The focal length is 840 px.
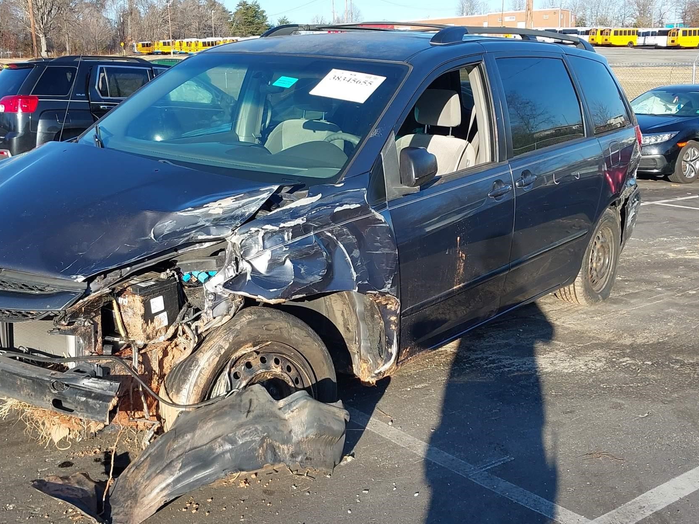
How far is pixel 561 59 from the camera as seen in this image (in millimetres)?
6084

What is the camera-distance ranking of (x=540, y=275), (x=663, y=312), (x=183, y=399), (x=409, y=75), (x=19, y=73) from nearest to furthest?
(x=183, y=399), (x=409, y=75), (x=540, y=275), (x=663, y=312), (x=19, y=73)

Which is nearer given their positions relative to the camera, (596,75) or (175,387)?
(175,387)

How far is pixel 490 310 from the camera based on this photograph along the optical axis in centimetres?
526

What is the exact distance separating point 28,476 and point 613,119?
4959 mm

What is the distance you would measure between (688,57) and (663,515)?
60932 mm

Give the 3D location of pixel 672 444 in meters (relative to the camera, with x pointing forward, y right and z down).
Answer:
(4.62, 1.70, 0.96)

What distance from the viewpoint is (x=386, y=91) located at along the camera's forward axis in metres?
4.48

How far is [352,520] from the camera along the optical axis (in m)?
3.68

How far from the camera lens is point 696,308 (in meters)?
7.20

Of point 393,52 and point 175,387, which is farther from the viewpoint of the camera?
point 393,52

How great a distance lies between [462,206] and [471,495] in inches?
61.6

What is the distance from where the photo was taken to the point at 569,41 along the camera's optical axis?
6558 millimetres

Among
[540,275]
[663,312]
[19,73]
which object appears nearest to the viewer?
[540,275]

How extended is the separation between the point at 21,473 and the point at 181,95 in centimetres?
238

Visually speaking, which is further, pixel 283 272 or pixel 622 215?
pixel 622 215

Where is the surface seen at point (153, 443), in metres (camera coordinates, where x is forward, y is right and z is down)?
(3.50, -0.81, 0.76)

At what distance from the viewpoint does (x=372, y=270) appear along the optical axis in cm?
407

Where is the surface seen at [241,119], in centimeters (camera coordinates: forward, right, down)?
(479, -62, -82)

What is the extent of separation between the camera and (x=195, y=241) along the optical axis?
3.56m

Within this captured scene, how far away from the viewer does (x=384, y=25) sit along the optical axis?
20.1 feet

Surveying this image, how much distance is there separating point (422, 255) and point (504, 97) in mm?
1403

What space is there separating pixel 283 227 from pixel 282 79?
1.41 metres
